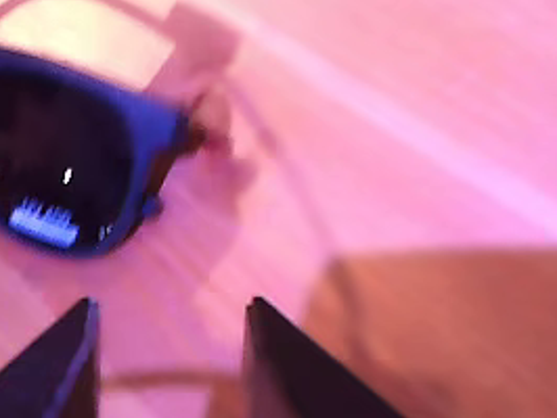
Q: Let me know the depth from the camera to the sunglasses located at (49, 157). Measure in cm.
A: approximately 22.5 centimeters
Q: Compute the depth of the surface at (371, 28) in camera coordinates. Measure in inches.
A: approximately 9.0 inches
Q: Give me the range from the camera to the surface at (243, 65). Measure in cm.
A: approximately 23.9 centimeters
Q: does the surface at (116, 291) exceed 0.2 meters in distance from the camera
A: yes
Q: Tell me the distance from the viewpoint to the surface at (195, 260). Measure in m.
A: approximately 0.231 meters
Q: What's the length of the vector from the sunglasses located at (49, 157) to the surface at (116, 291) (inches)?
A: approximately 1.5 inches
